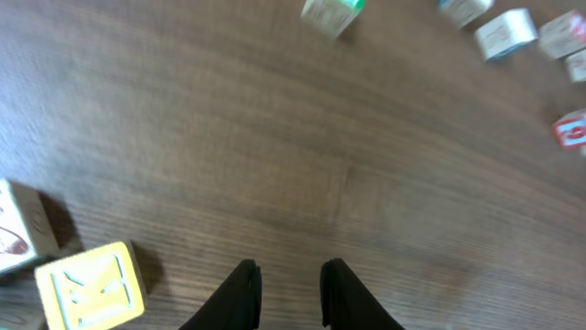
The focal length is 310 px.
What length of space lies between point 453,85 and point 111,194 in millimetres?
268

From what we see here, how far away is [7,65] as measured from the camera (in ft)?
0.477

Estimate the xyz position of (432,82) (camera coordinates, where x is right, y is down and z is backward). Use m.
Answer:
(0.116, -0.069, -0.258)

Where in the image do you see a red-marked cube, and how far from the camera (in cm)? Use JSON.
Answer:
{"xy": [577, 129], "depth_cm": 30.4}

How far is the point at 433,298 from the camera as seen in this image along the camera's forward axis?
8.51 inches

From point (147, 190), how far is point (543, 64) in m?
0.409

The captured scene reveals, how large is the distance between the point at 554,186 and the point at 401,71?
7.98 inches

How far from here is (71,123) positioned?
5.94 inches

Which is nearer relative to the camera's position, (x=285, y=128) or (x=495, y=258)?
(x=285, y=128)

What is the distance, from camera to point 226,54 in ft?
0.623

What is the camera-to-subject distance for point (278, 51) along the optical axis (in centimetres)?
20.5

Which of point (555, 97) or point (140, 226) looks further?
point (555, 97)

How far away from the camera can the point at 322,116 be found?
20.8 centimetres

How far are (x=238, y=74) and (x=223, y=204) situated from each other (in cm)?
7.9

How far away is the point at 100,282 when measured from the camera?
11.8cm

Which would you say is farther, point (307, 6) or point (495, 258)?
point (495, 258)

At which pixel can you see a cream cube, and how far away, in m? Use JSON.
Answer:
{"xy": [11, 231], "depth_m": 0.110}

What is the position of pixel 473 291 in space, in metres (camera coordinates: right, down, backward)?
(0.136, 0.096, -0.232)

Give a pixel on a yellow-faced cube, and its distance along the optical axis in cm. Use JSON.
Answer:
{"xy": [88, 287], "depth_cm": 11.6}

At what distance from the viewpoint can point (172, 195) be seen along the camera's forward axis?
162mm
